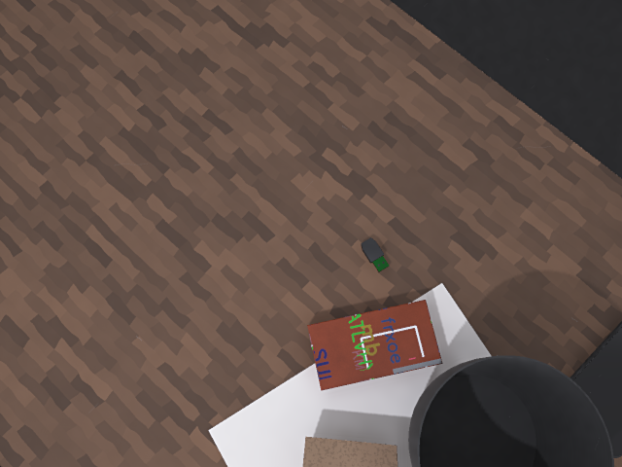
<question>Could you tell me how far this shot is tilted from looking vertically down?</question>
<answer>14°</answer>
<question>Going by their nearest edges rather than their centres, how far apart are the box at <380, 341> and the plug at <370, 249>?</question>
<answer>3.7 centimetres</answer>
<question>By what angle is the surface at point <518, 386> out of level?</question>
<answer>74°</answer>
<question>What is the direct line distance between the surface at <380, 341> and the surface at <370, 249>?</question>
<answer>9.2 centimetres</answer>
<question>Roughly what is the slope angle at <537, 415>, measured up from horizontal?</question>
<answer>73°</answer>
